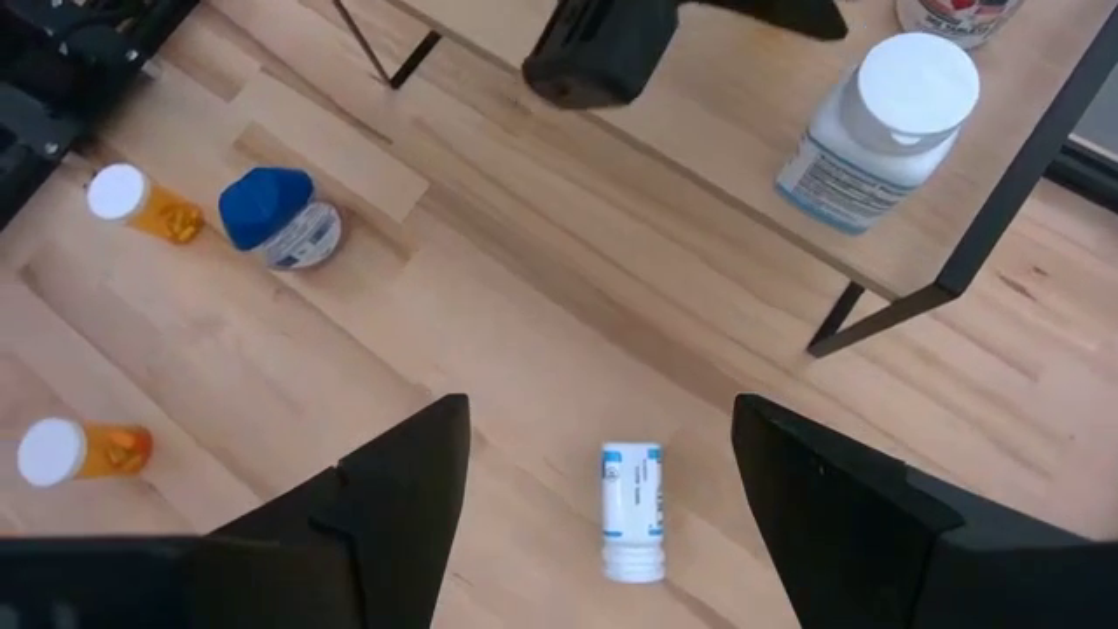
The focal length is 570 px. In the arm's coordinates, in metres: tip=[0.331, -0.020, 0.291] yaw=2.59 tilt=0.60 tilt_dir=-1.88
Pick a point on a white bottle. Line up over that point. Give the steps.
White bottle: at (633, 511)
Where the gripper would land: (639, 440)
Gap right in the picture ~ -0.004 m
Gap up in the picture ~ -0.043 m
Picture right, in the arm's axes = (cos(yaw), sin(yaw)) = (cos(2.59), sin(2.59)) = (-0.852, 0.524)
Picture up, in the arm's axes = (-sin(yaw), cos(yaw)) = (-0.524, -0.852)
Move = gap right * picture right + gap up * picture up = -0.004 * (-0.852, 0.524) + (-0.043) * (-0.524, -0.852) = (0.026, 0.035) m
New position = tip + move = (0.331, -0.020) + (0.026, 0.035) = (0.357, 0.015) m
Distance to move = sqrt(0.026**2 + 0.035**2) = 0.044 m
Lined up to begin with (within 0.02 m)? 0.044 >= 0.02, so no
